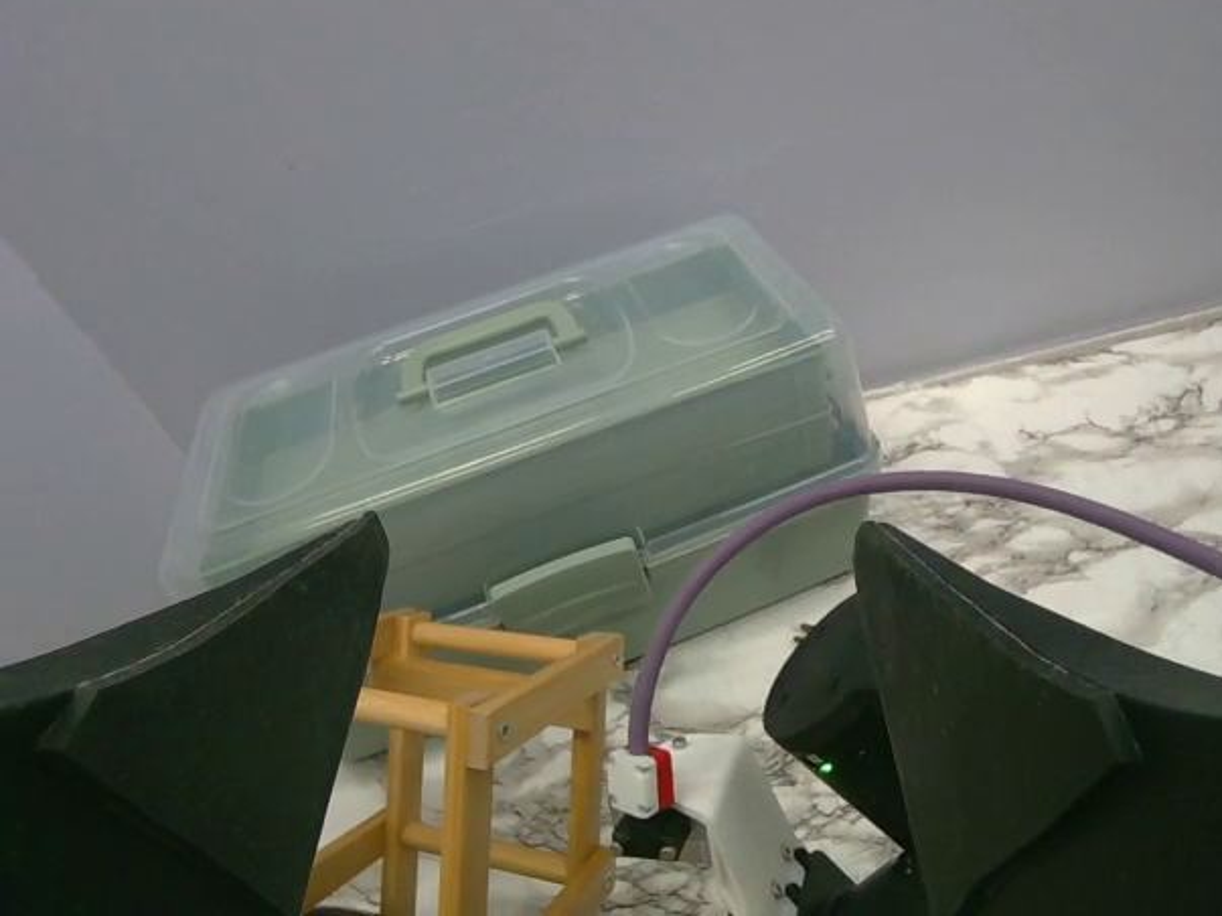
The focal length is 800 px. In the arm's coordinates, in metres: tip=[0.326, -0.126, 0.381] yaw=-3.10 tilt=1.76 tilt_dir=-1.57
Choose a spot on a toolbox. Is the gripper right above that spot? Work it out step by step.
Toolbox: at (556, 440)
Spot straight below the gripper: (736, 897)
Error right in the image ≈ -0.078 m
Error up in the image ≈ 0.234 m
Image right, in the arm's axes = (cos(yaw), sin(yaw)) = (cos(-3.10), sin(-3.10)) = (-0.999, -0.042)
Image up, in the arm's axes = (-sin(yaw), cos(yaw)) = (0.042, -0.999)
Move = error right * image right + error up * image up = -0.078 * (-0.999, -0.042) + 0.234 * (0.042, -0.999) = (0.088, -0.230) m
New position = tip + move = (0.326, -0.126) + (0.088, -0.230) = (0.414, -0.356) m
Distance to move = sqrt(0.088^2 + (-0.230)^2) = 0.246 m
Lined up (within 0.02 m)? 0.246 >= 0.02, so no
